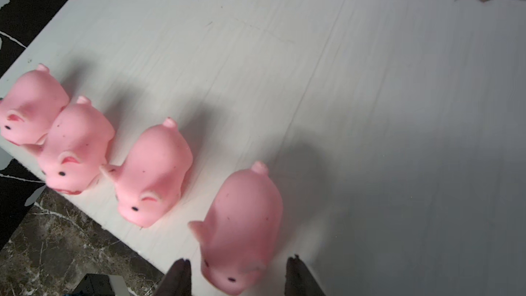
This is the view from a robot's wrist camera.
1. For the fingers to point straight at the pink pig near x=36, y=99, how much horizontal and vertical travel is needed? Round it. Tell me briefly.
Translate 13 centimetres left and 3 centimetres up.
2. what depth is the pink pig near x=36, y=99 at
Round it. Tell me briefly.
Close to 16 centimetres.
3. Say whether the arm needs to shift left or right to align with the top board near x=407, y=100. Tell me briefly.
I'm going with right.
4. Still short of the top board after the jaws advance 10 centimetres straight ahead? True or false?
false
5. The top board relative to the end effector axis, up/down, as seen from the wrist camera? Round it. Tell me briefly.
Go 4 centimetres up.
